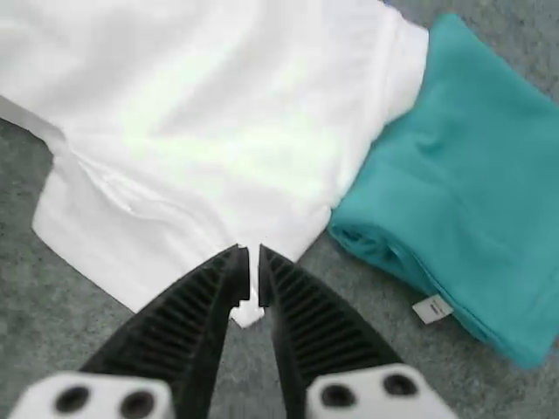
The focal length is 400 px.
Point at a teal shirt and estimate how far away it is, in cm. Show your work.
Location: (454, 157)
Opposite edges: (423, 292), (548, 98)
Size in the image = sqrt((548 - 423)^2 + (292 - 98)^2) = 231 px
Real size ≈ 14.3 cm
Depth = focal length * real size / size in the image = 400 * 14.3 / 231 = 24.8 cm
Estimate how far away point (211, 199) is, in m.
0.217
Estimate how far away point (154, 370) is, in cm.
8.1
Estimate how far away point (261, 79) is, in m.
0.221
